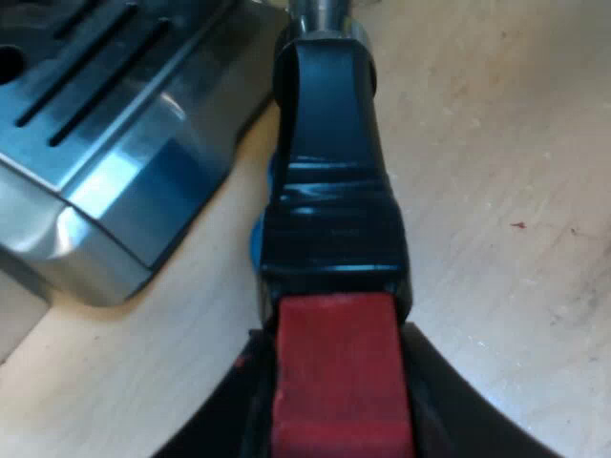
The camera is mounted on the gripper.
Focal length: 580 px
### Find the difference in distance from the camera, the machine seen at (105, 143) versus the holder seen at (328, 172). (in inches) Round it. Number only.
4

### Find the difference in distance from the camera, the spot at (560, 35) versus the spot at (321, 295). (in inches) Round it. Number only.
7

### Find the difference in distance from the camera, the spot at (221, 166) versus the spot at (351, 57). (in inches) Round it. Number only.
4

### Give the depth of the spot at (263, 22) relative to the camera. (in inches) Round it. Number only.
9

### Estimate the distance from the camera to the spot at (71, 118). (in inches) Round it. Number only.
8

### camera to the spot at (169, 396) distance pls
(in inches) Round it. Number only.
9

